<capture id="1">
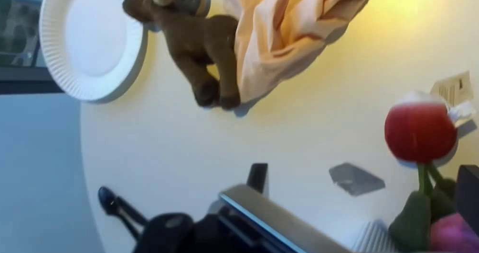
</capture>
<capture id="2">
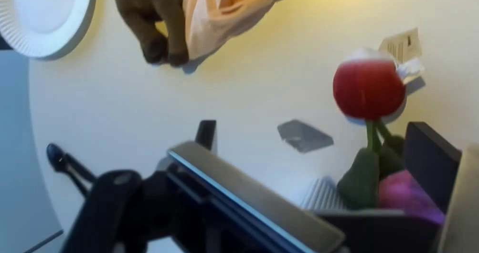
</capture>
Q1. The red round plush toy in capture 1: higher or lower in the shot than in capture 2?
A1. Lower.

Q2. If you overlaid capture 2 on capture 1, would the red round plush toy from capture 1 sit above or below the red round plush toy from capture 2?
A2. Below.

